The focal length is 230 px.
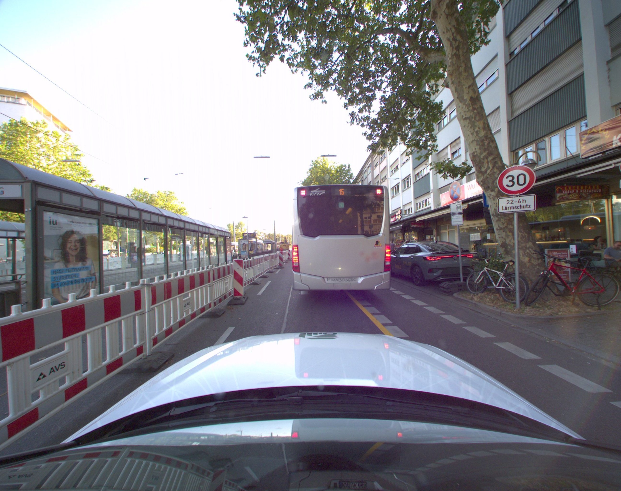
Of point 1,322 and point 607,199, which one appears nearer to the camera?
point 1,322

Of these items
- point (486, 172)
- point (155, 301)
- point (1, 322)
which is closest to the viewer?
point (155, 301)

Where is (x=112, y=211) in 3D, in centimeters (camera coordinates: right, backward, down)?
(-500, -575, -81)

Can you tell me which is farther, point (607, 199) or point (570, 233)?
point (570, 233)

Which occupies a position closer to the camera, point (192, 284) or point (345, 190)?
point (192, 284)

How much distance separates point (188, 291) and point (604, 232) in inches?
511

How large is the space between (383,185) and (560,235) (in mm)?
17106

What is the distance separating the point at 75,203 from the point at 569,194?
13.9 meters

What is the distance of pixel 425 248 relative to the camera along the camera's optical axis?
8.32 m

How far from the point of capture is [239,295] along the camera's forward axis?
21.6 ft

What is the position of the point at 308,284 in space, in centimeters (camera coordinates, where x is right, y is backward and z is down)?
(-15, -581, 100)

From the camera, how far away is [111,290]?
2.59m

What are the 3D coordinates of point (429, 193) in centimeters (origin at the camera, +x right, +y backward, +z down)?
(969, -1963, -421)

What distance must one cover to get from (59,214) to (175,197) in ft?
224

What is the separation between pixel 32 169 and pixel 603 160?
13480mm

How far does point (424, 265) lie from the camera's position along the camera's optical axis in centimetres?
798

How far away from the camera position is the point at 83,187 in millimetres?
5263

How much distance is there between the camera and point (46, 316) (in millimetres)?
4188

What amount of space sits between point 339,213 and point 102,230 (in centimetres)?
557

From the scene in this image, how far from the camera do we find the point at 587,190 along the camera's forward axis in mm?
7895

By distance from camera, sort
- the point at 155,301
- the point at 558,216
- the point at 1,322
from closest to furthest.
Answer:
the point at 155,301 → the point at 1,322 → the point at 558,216

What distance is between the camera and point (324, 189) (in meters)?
5.89

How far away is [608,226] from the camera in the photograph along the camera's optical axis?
7.91 metres
